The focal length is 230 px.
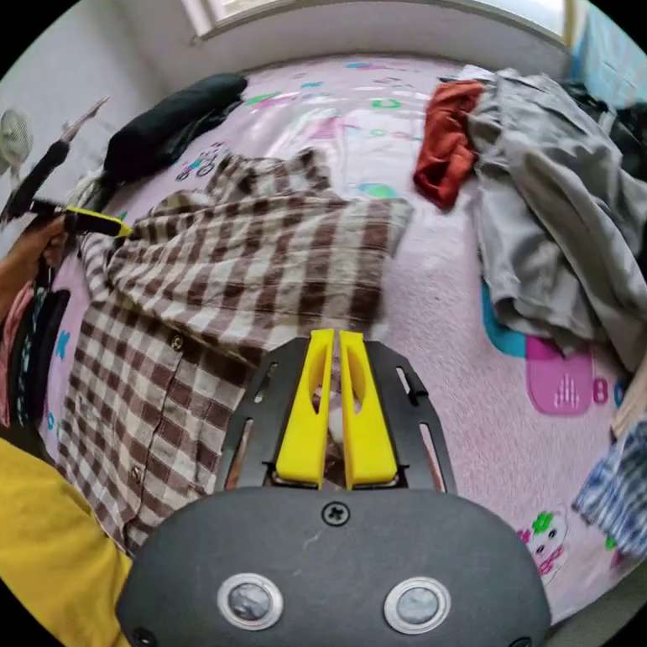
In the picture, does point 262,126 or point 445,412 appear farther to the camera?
point 262,126

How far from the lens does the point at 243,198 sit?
0.341 meters

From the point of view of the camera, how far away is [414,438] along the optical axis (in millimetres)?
64

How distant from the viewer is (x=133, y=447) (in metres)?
0.222

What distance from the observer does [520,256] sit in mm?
211

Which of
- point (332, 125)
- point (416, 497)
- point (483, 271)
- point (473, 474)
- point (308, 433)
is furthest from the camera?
point (332, 125)

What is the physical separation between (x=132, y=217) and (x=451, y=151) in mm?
740

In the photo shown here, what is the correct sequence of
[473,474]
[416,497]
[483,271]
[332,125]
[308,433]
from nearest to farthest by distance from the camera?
[416,497], [308,433], [473,474], [483,271], [332,125]

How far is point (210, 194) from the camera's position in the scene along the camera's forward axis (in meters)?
0.375

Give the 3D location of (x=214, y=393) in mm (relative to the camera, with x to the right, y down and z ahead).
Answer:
(-128, 80, 249)

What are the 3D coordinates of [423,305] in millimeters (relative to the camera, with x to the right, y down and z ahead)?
(114, -21, 253)

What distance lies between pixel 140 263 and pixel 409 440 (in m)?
0.478

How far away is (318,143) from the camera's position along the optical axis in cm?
41.1

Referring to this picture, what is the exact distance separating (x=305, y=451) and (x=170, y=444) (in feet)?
0.893

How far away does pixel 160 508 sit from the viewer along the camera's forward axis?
0.645 feet

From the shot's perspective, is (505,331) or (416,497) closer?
(416,497)

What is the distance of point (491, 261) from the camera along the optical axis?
0.224m

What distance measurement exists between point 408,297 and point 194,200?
39.8 cm

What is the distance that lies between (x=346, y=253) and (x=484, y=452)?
9.92 inches

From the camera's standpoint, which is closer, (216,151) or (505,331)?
(505,331)

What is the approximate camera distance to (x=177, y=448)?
228mm

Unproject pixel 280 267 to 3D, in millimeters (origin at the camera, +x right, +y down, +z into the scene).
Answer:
(-47, -62, 253)

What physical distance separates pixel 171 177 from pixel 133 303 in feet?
1.355
